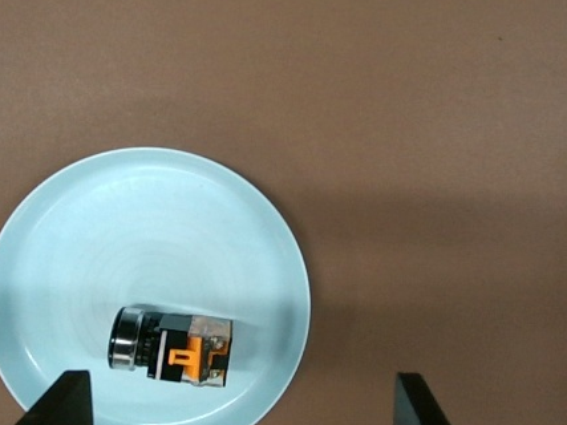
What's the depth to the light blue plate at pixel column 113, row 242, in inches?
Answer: 12.0
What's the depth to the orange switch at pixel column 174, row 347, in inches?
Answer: 11.0
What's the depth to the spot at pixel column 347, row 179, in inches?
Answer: 12.4
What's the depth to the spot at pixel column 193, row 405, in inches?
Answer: 12.5
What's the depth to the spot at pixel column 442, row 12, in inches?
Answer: 12.1
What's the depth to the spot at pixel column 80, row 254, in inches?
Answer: 11.9
